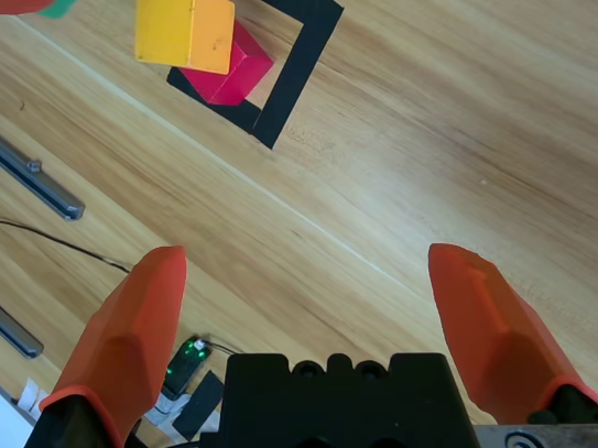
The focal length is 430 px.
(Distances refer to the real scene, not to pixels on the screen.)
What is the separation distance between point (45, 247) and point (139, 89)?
0.201 metres

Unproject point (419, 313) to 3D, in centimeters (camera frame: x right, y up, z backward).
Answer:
(8.2, -6.1, -29.6)

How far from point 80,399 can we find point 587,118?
268 mm

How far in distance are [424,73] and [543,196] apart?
3.96 inches

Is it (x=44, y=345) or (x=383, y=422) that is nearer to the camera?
(x=383, y=422)

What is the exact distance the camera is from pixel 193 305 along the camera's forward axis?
0.370 metres

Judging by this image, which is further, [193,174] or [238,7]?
[193,174]

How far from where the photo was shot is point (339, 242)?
30.7cm

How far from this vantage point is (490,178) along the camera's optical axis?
261mm

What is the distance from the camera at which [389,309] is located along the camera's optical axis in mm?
304

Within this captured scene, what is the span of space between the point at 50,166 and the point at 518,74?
0.389 m

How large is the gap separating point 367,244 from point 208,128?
0.147m

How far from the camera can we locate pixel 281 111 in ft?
0.989

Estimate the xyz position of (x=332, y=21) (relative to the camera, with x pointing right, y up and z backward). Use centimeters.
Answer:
(2.1, 12.8, -27.5)

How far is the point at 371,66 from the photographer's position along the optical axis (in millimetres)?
273

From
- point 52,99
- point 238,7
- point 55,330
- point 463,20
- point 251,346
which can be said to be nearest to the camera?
point 463,20

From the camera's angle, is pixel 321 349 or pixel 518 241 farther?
pixel 321 349

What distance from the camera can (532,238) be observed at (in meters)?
0.259

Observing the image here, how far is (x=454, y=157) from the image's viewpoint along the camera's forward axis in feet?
0.872

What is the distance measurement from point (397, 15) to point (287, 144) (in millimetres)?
105

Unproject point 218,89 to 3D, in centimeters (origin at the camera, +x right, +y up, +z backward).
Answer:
(-5.0, 8.4, -27.0)

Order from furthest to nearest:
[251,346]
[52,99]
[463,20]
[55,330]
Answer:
[55,330] > [52,99] > [251,346] > [463,20]

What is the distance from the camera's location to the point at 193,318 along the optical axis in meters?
0.374
